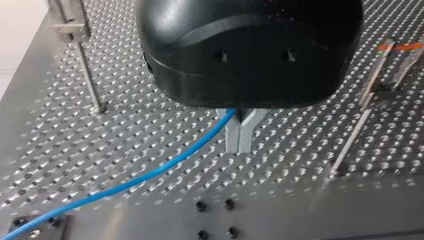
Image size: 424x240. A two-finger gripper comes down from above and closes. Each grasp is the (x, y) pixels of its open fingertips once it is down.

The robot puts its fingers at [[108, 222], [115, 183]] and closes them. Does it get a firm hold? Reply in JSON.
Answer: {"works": true}

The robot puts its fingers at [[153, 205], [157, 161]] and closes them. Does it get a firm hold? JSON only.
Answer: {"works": true}

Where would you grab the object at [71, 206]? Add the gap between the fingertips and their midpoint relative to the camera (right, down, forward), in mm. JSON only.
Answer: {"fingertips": [[114, 183], [148, 209]], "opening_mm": 49, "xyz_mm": [-86, 68, 309]}

